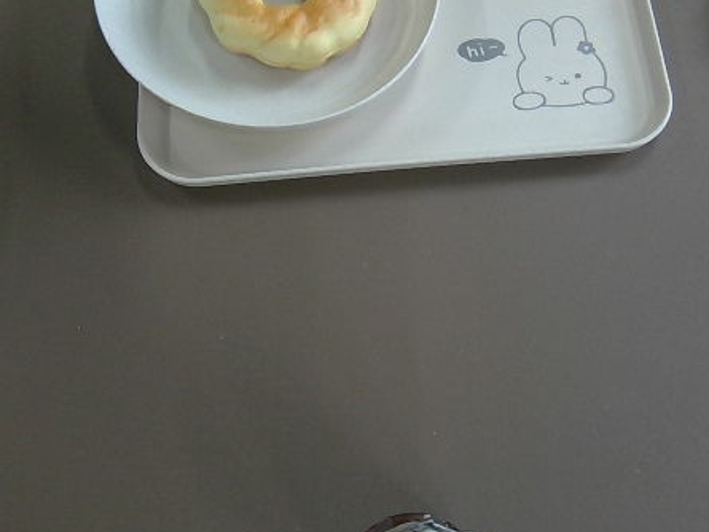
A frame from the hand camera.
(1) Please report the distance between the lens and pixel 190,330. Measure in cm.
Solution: 40.2cm.
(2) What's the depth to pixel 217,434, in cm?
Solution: 38.3cm.
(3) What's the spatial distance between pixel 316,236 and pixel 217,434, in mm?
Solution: 117mm.
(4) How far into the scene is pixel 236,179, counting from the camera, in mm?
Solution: 413mm.
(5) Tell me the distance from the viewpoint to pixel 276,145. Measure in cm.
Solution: 42.9cm.
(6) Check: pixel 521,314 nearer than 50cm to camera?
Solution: Yes.
